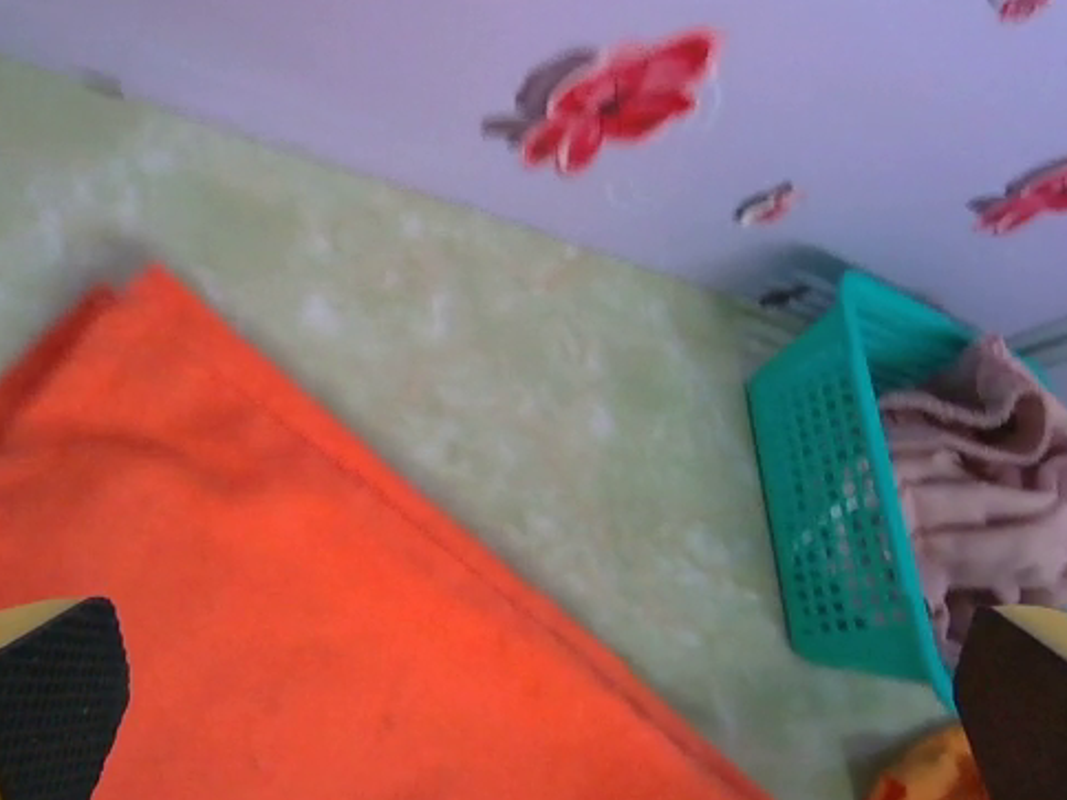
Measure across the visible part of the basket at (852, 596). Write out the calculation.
True size ≈ 24.0 cm
Opposite edges: (842, 666), (865, 275)
Size in pixels = √((865 − 842)² + (666 − 275)²) = 392 px
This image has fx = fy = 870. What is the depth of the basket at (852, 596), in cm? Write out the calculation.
Distance from the camera = focal length × true size / size in pixels = 870 × 24.0 / 392 = 53.3 cm
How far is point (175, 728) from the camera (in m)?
0.280
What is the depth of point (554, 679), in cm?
37.3
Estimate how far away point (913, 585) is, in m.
0.460
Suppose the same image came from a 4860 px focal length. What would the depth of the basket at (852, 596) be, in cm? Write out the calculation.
Distance from the camera = focal length × true size / size in pixels = 4860 × 24.0 / 392 = 297.6 cm
